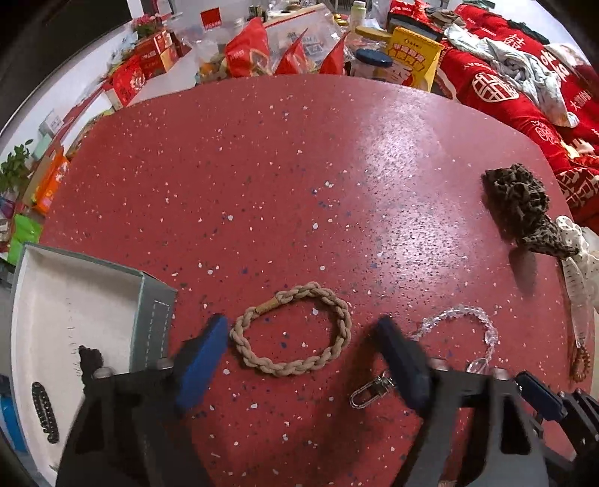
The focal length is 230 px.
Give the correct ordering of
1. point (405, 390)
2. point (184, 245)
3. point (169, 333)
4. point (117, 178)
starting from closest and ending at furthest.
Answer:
point (405, 390), point (169, 333), point (184, 245), point (117, 178)

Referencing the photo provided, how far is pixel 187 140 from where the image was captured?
17.0 cm

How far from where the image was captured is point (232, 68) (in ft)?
1.089

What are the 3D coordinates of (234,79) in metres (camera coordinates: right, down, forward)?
(-0.081, -0.212, 0.209)

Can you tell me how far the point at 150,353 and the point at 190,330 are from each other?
28mm

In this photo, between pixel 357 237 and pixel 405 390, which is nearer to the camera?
pixel 405 390

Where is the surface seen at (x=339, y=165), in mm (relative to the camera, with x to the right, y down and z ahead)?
(28, -66, 159)

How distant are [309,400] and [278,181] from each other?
0.138 m

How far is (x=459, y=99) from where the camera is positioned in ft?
2.844

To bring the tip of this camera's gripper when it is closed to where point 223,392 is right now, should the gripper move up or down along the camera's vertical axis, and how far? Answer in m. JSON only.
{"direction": "down", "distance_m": 0.040}

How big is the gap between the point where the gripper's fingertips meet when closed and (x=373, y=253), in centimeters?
5.7

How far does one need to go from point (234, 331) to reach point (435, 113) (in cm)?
29.1

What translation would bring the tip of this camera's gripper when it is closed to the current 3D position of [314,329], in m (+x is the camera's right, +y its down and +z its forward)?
(0.007, 0.004, -0.011)

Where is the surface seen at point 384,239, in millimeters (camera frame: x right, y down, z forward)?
(52, -11, 139)

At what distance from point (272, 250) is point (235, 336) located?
0.176 ft

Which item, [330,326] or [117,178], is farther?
[117,178]

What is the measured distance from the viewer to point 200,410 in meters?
0.100

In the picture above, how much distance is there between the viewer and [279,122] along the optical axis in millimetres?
176

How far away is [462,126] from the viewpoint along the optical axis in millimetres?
194

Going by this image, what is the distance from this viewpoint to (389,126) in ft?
0.589

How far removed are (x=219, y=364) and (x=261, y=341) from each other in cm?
2.8

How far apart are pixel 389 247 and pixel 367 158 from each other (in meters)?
0.075

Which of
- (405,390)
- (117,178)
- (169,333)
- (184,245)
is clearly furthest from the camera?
(117,178)

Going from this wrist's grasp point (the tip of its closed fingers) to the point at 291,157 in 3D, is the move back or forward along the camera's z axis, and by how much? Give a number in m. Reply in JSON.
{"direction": "forward", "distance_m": 0.030}

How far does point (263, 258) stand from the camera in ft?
0.436

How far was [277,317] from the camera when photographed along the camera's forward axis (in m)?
0.121
